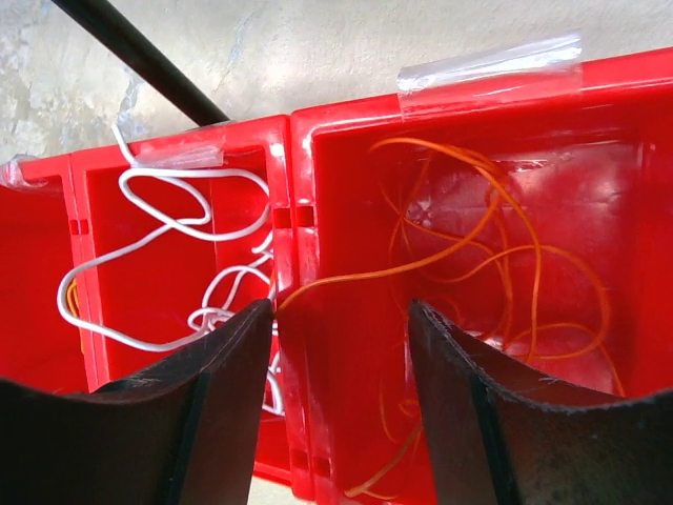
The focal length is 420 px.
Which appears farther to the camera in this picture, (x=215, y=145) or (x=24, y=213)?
(x=24, y=213)

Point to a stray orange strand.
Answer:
(347, 276)

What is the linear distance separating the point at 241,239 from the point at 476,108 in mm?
170

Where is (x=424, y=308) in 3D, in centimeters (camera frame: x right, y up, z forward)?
(2.5, -1.6, 13.0)

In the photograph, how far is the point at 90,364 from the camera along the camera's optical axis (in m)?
0.204

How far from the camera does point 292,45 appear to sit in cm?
21.9

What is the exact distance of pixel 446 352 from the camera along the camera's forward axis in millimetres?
93

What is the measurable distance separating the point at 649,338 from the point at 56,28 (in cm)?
41.6

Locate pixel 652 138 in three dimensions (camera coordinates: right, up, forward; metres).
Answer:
(0.113, 0.044, 0.150)

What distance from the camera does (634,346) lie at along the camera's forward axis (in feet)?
0.536

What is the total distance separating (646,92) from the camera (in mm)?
94

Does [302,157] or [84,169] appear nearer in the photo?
[302,157]

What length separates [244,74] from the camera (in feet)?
0.772

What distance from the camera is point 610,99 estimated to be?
9.7 cm

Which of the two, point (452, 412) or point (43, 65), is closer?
point (452, 412)

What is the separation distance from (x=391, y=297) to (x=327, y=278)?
0.051 metres

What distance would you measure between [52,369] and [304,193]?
26.5 cm

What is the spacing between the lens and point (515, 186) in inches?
7.00
